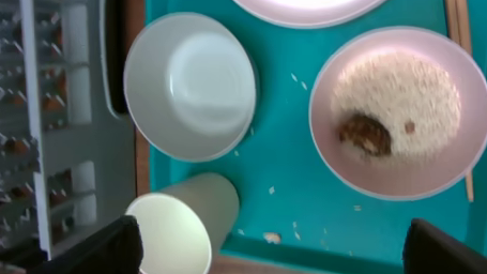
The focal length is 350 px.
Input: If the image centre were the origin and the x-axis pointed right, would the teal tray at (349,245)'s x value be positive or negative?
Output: positive
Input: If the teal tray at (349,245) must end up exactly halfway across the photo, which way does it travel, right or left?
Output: left
